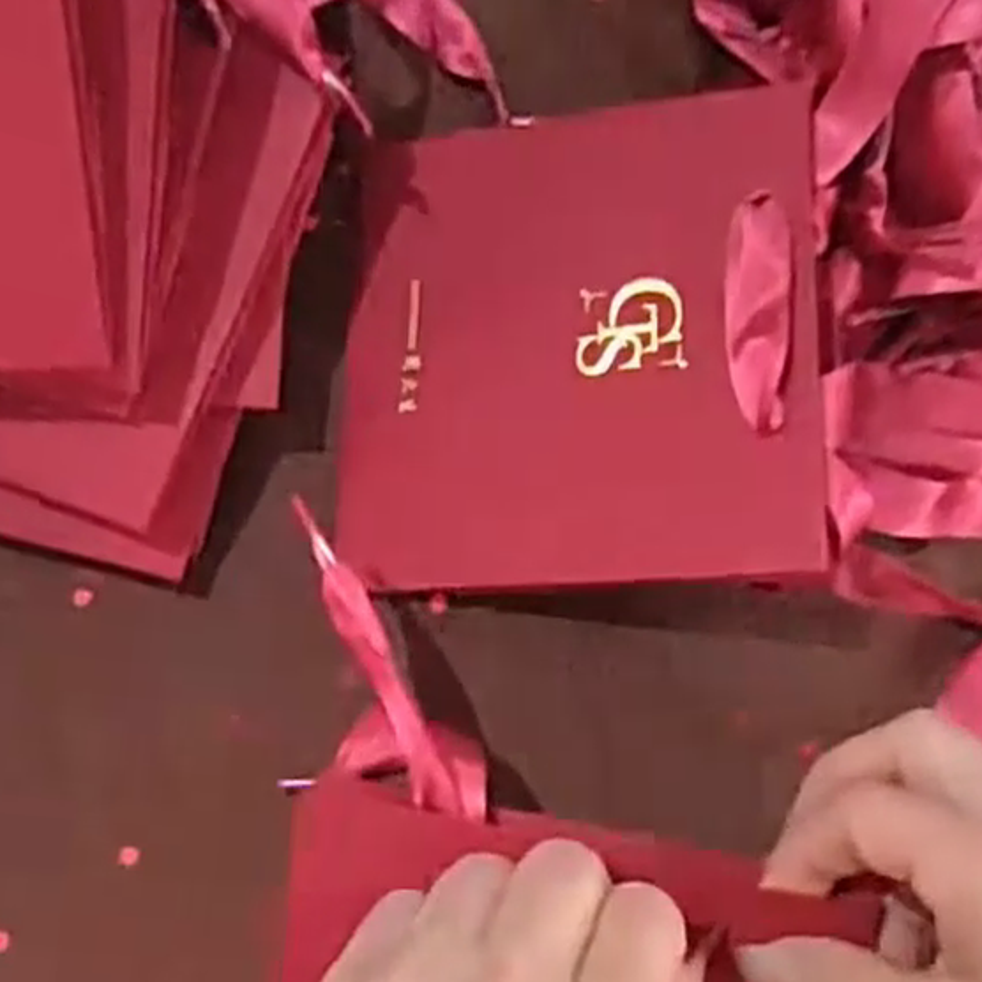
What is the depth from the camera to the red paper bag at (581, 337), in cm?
34.7
